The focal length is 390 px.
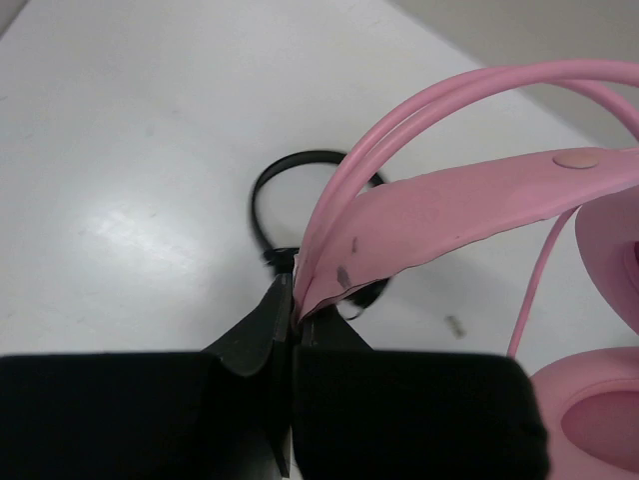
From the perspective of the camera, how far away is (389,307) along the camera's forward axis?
1.422 ft

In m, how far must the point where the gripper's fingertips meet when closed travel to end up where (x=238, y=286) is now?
0.260

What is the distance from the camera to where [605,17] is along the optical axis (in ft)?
1.219

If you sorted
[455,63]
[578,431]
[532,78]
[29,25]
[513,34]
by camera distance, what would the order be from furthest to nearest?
1. [455,63]
2. [513,34]
3. [29,25]
4. [578,431]
5. [532,78]

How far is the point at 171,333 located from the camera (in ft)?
1.237

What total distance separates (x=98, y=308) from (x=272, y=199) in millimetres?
195

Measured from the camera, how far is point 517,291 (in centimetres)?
47.5

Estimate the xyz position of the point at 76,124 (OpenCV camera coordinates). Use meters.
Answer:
(-0.233, -0.114, 0.372)

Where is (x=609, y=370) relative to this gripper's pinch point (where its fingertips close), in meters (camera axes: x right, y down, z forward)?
(0.144, 0.044, 0.035)

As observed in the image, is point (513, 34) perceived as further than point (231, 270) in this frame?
Yes

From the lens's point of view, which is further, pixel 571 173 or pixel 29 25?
pixel 29 25

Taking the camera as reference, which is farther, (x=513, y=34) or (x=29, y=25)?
(x=513, y=34)

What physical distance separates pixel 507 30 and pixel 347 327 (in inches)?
18.39

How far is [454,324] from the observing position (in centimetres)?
45.1

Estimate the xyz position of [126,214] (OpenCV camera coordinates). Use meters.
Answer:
(-0.186, -0.028, 0.376)

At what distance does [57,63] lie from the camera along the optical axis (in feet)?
1.222

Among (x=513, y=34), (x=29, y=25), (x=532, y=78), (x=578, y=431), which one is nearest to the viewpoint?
(x=532, y=78)

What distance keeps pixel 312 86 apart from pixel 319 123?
0.140 feet

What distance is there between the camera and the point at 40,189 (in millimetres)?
360

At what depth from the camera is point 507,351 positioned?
1.520 feet

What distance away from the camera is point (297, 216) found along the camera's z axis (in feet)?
1.361

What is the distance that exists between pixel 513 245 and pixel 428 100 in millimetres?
416

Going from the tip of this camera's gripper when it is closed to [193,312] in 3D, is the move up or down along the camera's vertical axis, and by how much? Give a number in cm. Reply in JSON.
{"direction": "down", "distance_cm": 5.1}

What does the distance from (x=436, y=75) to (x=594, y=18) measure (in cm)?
15.8

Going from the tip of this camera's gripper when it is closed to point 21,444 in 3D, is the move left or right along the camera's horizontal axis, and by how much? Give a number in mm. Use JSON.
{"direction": "left", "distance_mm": 17}

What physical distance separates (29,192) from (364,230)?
37.2 centimetres

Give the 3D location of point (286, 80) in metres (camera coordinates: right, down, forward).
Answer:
(-0.037, -0.178, 0.427)
